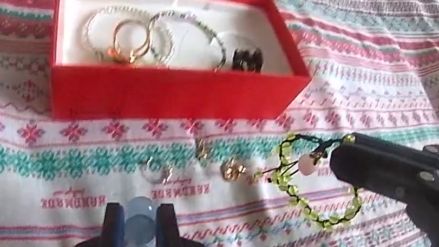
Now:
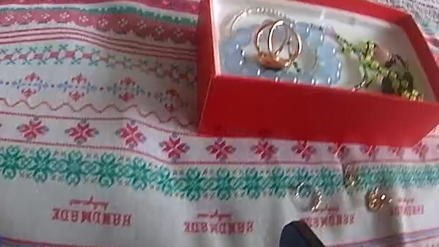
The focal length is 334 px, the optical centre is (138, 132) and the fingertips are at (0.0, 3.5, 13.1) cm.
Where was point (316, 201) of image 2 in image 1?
[167, 174]
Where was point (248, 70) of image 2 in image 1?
[95, 59]
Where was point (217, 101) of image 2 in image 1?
[63, 89]
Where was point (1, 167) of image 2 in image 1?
out of view
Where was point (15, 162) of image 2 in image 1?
out of view
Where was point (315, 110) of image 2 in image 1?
[165, 90]
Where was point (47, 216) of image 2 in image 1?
out of view
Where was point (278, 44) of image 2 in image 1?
[126, 33]
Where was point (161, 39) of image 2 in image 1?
[24, 36]
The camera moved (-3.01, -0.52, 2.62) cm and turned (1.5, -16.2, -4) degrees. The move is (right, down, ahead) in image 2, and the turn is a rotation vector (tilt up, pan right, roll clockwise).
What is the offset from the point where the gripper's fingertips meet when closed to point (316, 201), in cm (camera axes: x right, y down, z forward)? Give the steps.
Match in image 1: (167, 174)
Lens distortion: too large to triangulate
Depth by eye ≈ 17.9 cm
Right of the camera ≈ 10.8 cm
Down from the camera ≈ 4.2 cm
Offset = (right, down, depth) - fingertips = (10.8, 4.2, 17.9) - (0.0, 3.5, 13.1) = (10.8, 0.7, 4.8) cm
Would the fingertips close on that exact spot? no
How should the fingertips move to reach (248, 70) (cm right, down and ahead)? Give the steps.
Match in image 1: (95, 59)
Lens distortion: too large to triangulate
Depth by eye ≈ 17.7 cm
Right of the camera ≈ 6.1 cm
Down from the camera ≈ -3.5 cm
Offset = (right, down, depth) - fingertips = (6.1, -3.5, 17.7) - (0.0, 3.5, 13.1) = (6.1, -7.0, 4.6) cm
Would the fingertips close on that exact spot? no
